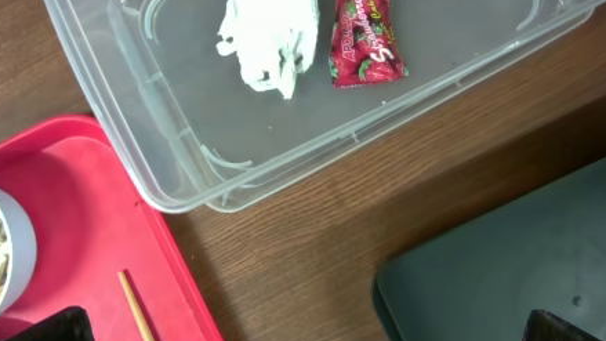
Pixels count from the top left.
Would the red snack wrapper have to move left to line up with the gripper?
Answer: Yes
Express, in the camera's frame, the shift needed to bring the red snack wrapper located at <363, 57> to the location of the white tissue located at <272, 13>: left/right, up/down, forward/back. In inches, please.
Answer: left: 2.5 / up: 1.1 / back: 0.4
